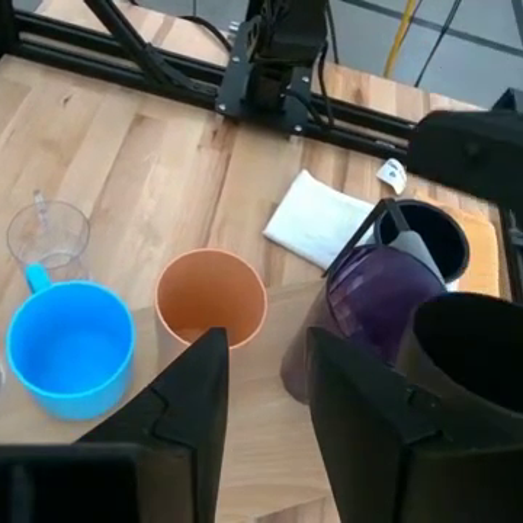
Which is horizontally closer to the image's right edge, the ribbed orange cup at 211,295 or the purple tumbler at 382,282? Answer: the purple tumbler
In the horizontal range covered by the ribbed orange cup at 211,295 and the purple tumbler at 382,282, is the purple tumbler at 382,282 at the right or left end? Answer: right
